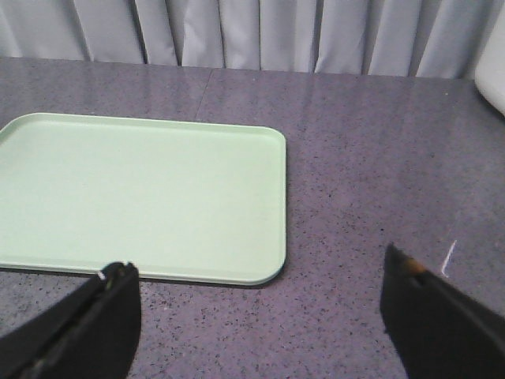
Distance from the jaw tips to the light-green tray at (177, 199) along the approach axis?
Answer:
29.9 centimeters.
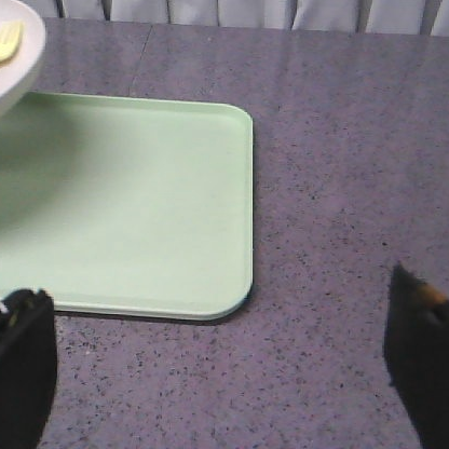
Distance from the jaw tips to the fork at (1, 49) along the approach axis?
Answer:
36.8 centimeters.
